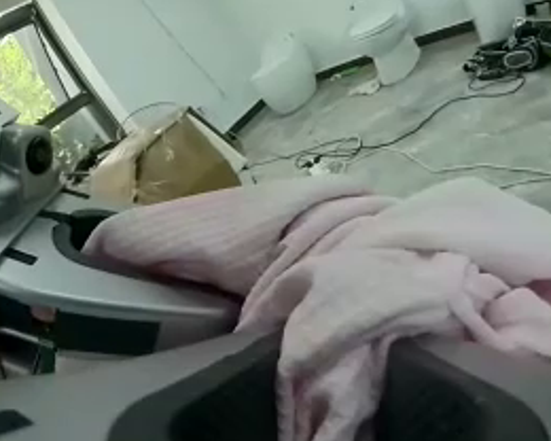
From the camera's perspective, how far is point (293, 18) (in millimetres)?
2537

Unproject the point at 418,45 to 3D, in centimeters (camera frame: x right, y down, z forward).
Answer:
(114.3, -142.7, 218.1)

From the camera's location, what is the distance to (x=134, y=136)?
1.208 m

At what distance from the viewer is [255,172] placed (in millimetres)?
2042

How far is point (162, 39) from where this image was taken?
2.449m

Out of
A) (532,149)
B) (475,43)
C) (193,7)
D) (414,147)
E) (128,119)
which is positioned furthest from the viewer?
(193,7)

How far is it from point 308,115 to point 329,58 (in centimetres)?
83.3

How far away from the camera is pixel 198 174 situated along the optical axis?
110.4 centimetres

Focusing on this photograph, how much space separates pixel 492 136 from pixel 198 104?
2.398m

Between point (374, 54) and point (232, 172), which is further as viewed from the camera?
point (374, 54)

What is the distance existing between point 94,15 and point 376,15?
6.945 feet

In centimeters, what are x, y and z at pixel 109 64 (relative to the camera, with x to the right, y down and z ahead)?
(-130.7, -112.5, 218.4)

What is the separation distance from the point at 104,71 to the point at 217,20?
1250mm

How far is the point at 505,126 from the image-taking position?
1025 millimetres

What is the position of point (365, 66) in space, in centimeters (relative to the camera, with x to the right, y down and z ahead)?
(74.7, -131.8, 245.3)

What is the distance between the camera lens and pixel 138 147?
3.475 feet

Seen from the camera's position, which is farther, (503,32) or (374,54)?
(374,54)

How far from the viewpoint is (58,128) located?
2386 millimetres

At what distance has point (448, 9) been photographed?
1.865 m

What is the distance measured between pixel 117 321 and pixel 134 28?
2.900m

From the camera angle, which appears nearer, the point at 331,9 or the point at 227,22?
the point at 331,9

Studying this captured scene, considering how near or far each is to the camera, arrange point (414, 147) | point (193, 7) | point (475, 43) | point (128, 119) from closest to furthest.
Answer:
1. point (414, 147)
2. point (475, 43)
3. point (128, 119)
4. point (193, 7)

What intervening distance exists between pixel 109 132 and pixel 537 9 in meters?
3.481
